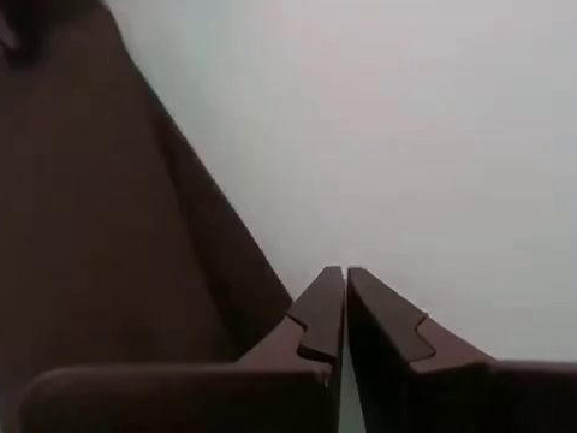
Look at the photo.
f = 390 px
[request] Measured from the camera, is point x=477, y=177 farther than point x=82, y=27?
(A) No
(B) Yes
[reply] A
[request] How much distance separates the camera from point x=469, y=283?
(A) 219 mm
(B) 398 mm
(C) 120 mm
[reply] C
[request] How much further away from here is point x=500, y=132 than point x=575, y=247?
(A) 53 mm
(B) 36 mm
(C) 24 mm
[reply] C
